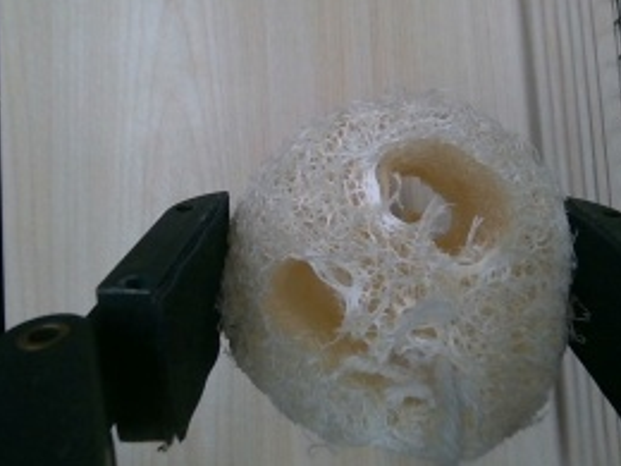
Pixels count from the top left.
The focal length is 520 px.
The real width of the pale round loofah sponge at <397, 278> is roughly 2.2 inches.
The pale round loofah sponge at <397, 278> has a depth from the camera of 3.1 inches.
